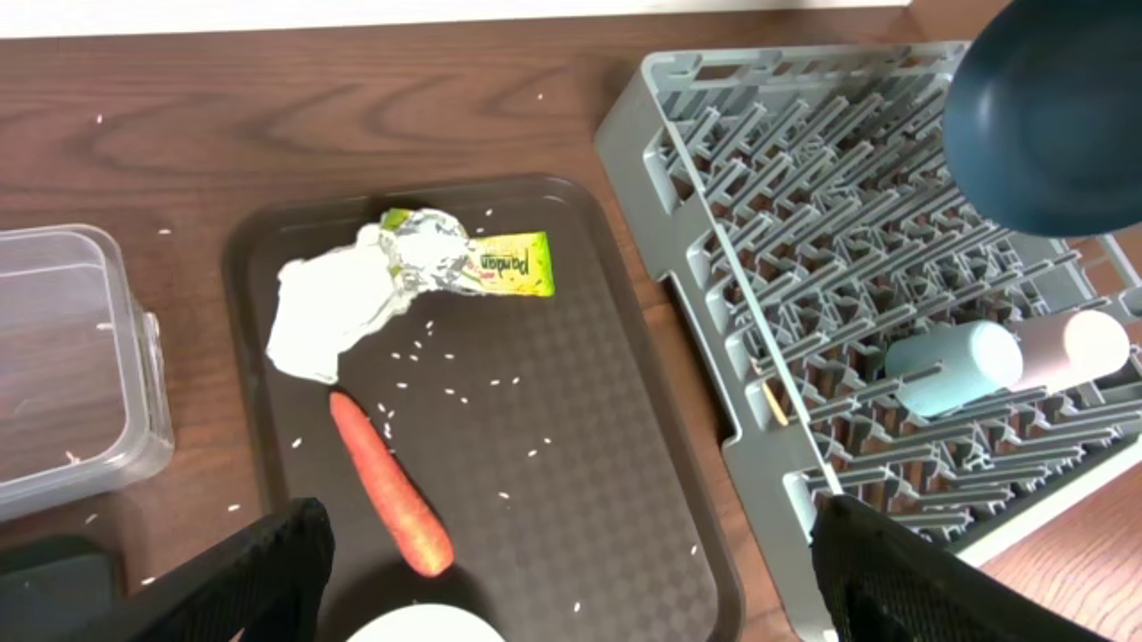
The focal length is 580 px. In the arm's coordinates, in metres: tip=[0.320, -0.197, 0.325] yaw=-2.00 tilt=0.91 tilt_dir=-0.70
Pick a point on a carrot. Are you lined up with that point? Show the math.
Carrot: at (414, 526)
Where the gripper would land if lowered vertically: (408, 559)
Offset right in the image ≈ 0.001 m
Offset up in the image ≈ 0.019 m
Image right, in the arm's axes = (cos(yaw), sin(yaw)) = (cos(-2.00), sin(-2.00)) = (-0.416, -0.909)
Image up, in the arm's axes = (-sin(yaw), cos(yaw)) = (0.909, -0.416)
Move = offset right × image right + offset up × image up = 0.001 × (-0.416, -0.909) + 0.019 × (0.909, -0.416) = (0.017, -0.009) m
Goal = tip + move = (0.320, -0.197) + (0.017, -0.009) = (0.337, -0.206) m
Distance to move = √(0.017² + (-0.009)²) = 0.019 m
Lined up (within 0.02 m)? 0.019 < 0.02, so yes
